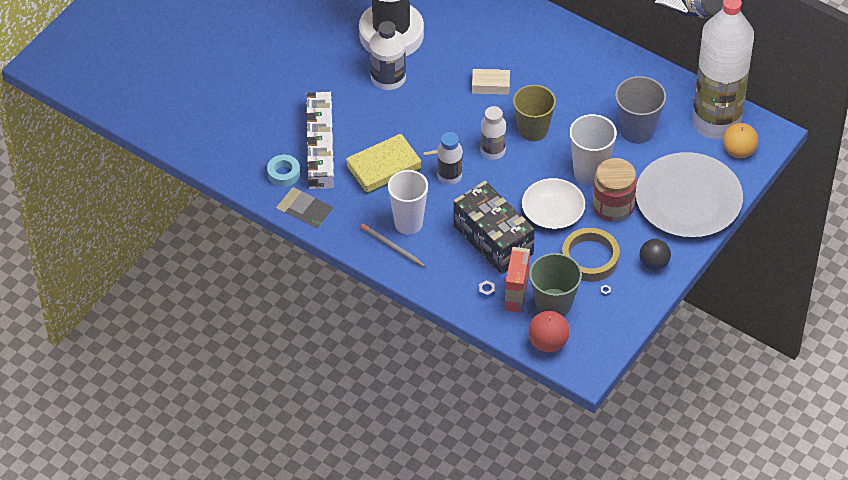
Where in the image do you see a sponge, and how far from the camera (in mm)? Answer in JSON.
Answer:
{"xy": [382, 163], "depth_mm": 4427}

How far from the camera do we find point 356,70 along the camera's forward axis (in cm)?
459.2

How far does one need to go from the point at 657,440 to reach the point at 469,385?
40.3 cm

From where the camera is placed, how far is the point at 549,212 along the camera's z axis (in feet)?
14.403

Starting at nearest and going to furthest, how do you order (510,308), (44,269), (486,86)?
1. (510,308)
2. (486,86)
3. (44,269)

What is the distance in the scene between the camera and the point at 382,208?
4.403 meters

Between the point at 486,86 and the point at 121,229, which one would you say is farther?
the point at 121,229

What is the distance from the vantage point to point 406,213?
4.310 metres

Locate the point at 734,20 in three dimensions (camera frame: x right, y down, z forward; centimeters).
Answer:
(52.3, -37.0, 428.0)

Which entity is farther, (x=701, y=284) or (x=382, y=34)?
(x=701, y=284)

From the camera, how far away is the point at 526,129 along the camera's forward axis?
14.633ft

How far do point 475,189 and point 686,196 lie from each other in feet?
1.233

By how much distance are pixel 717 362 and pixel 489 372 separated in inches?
18.61

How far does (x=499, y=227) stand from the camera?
14.055 feet

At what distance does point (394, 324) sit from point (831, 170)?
1046 millimetres

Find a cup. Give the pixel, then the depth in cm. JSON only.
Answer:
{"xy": [590, 145], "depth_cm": 443.0}

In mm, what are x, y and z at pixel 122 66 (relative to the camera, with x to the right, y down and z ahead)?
(-546, -314, 4601)

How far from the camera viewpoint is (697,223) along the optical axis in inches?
172.18

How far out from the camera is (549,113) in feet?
14.525
